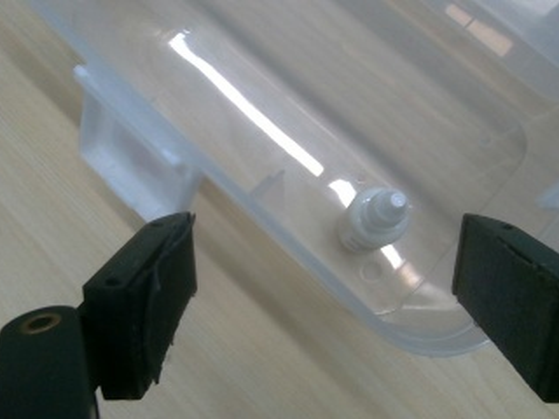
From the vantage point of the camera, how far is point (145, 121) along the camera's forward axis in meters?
0.15

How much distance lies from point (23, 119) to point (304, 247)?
0.685 feet

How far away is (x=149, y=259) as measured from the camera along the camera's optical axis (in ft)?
0.25

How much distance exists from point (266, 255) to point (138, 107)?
12.2 cm

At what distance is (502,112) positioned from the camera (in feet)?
0.85

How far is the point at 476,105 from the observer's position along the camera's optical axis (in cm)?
26.1

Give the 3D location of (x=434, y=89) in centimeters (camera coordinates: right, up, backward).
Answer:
(10.9, 8.4, -26.4)

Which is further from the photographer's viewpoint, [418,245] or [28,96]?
[28,96]

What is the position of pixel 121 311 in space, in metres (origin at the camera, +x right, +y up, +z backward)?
(-0.028, -0.018, -0.067)

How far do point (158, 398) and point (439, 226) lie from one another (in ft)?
0.67

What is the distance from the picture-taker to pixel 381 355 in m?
0.23

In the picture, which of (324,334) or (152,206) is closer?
(152,206)

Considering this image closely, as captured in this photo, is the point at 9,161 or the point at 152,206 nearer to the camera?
the point at 152,206

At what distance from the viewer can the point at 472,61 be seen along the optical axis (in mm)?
268

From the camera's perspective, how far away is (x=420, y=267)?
238 mm

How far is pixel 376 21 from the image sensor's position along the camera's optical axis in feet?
0.90

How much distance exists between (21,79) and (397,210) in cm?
26.8

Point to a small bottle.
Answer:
[374, 219]
